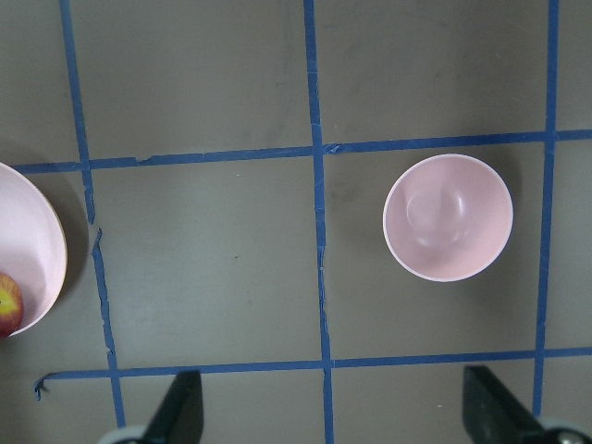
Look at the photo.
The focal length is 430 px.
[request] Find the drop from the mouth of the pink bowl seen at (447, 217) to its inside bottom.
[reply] around 5 centimeters
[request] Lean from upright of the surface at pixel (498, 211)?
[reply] around 27 degrees
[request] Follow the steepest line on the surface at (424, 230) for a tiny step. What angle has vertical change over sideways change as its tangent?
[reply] around 5 degrees
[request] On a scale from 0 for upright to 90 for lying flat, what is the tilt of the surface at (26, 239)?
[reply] around 86 degrees
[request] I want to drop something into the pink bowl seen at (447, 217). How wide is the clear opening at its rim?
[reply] around 11 centimeters
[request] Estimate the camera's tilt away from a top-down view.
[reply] around 11 degrees
